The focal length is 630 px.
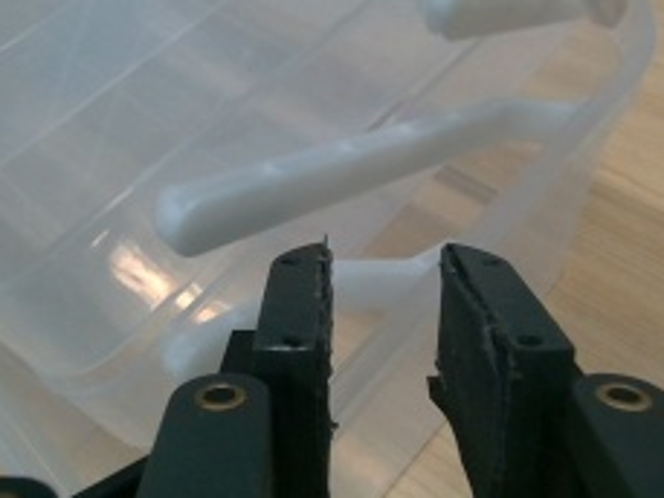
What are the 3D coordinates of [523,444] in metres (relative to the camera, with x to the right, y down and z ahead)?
(0.023, 0.024, 0.076)

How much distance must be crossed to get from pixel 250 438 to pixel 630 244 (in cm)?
21.7

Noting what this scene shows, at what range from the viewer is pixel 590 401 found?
0.226 feet

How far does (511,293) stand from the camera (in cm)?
8.8

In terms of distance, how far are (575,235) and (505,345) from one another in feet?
0.612

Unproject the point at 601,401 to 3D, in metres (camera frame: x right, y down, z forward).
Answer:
(0.030, 0.017, 0.069)

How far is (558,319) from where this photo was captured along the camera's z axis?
0.226 metres

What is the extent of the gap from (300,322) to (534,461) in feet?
0.110

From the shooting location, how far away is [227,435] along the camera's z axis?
0.207 ft

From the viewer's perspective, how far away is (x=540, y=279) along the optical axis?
0.733 ft

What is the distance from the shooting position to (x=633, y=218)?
248mm

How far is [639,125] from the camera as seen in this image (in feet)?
0.906

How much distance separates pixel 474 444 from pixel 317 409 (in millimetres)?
24

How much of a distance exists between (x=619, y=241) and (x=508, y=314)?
0.600 ft

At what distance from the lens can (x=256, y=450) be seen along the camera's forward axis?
2.39 inches

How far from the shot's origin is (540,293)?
22.9 cm

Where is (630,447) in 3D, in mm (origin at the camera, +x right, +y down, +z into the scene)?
(29, 19, 61)
